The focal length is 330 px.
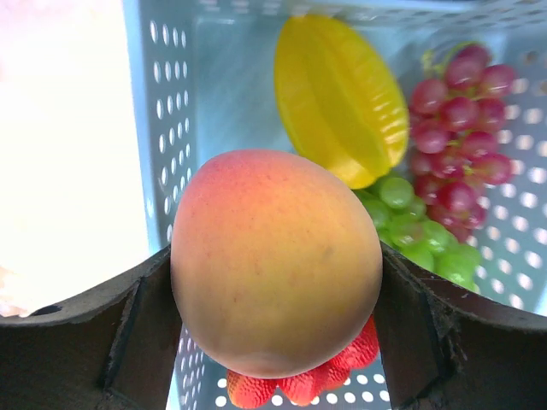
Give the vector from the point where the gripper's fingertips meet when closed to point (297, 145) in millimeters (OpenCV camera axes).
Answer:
(10, -51, 28)

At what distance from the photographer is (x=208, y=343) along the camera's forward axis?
9.8 cm

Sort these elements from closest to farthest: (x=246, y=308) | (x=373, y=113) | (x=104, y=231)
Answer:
(x=246, y=308) < (x=373, y=113) < (x=104, y=231)

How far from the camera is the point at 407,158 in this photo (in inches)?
8.26

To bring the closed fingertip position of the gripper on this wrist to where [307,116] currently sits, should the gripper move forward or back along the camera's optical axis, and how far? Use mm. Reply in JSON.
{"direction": "forward", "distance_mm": 21}

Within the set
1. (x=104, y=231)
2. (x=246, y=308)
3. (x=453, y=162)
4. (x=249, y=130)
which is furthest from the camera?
(x=104, y=231)

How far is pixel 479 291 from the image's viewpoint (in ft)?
0.733

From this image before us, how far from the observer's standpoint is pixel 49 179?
21.9cm

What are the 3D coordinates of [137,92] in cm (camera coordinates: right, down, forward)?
(-5.2, -4.2, 12.3)

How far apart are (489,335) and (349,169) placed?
12.4 centimetres

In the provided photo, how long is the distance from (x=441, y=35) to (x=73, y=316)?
0.226 meters

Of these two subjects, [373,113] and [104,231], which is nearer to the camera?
[373,113]

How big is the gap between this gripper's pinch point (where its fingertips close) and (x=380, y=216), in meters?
0.068

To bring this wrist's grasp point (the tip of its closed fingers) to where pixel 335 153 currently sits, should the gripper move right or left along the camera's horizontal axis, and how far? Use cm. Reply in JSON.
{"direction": "right", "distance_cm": 2.9}

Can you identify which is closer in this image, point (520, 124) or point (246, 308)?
point (246, 308)

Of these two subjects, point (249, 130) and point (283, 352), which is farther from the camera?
point (249, 130)

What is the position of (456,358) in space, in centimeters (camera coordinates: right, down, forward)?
(3.7, 3.2, 6.9)

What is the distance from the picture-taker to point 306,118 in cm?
17.1

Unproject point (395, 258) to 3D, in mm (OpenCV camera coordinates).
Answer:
(42, 19, 119)

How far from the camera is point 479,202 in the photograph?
0.728 ft

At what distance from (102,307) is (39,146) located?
0.604 ft

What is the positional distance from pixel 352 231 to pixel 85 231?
0.208 metres

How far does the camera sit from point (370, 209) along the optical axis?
0.187 meters

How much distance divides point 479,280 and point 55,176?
0.954 ft

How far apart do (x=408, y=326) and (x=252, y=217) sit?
0.178ft

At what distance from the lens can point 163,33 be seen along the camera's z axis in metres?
0.143

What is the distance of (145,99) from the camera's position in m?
0.125
